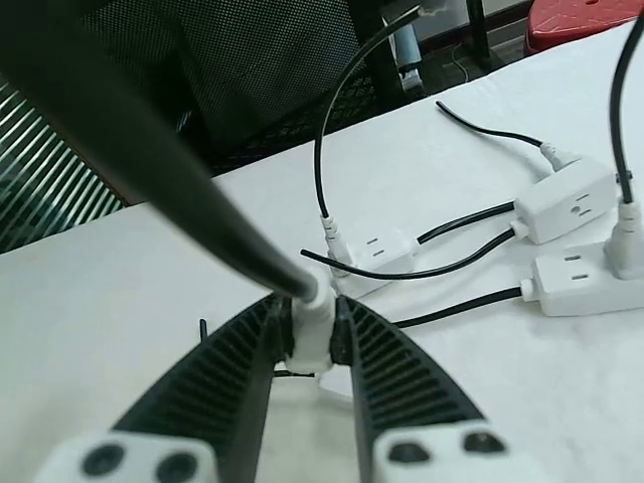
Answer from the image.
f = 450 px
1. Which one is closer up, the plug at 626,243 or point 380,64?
plug at 626,243
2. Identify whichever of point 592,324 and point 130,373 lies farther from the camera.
point 130,373
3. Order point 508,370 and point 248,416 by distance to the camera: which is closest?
point 248,416
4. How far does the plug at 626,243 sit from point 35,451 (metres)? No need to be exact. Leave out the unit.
0.36
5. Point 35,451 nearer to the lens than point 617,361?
no
